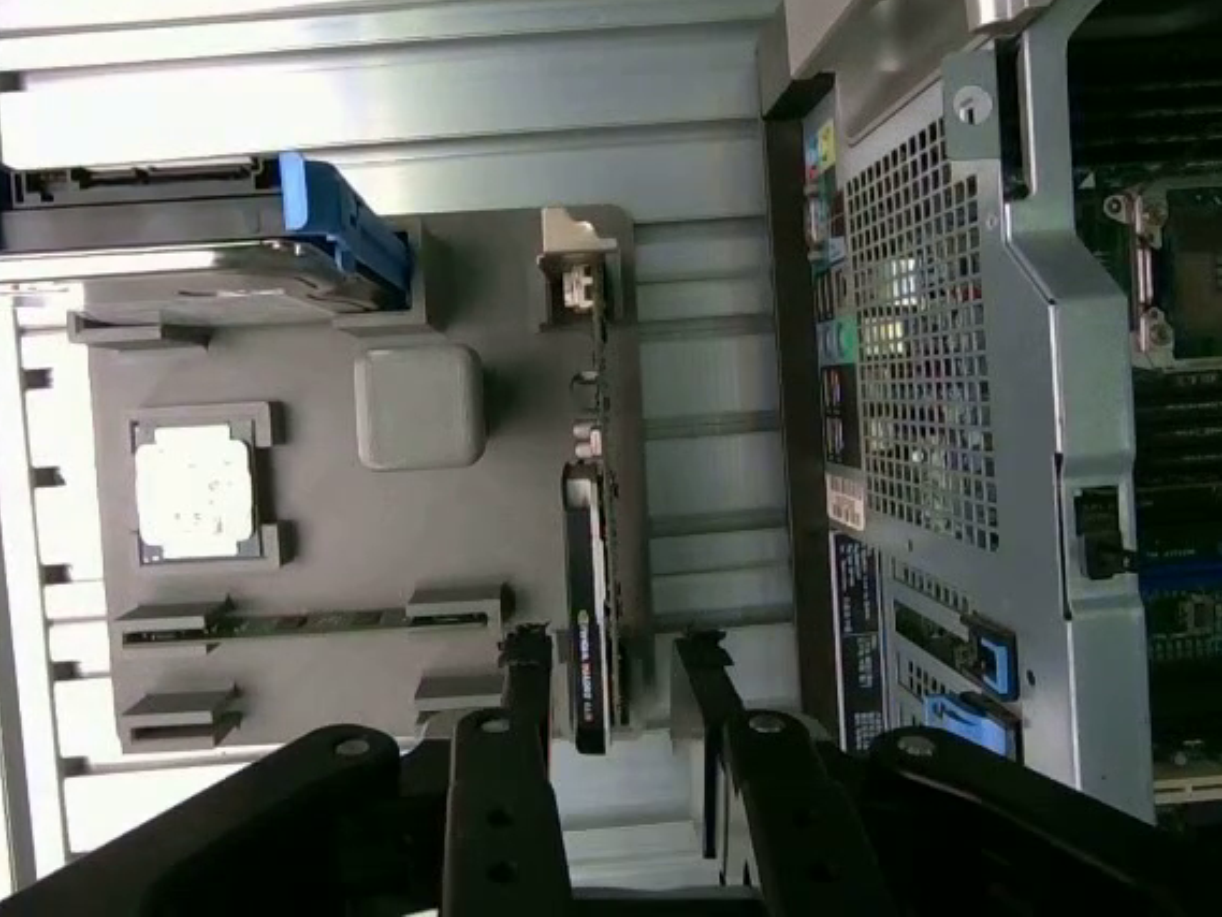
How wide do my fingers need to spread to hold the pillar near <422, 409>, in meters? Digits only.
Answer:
0.030
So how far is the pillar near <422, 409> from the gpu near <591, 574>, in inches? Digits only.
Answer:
3.6
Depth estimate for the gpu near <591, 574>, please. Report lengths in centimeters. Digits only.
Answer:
26.3
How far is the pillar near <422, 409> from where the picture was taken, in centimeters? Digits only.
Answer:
19.8
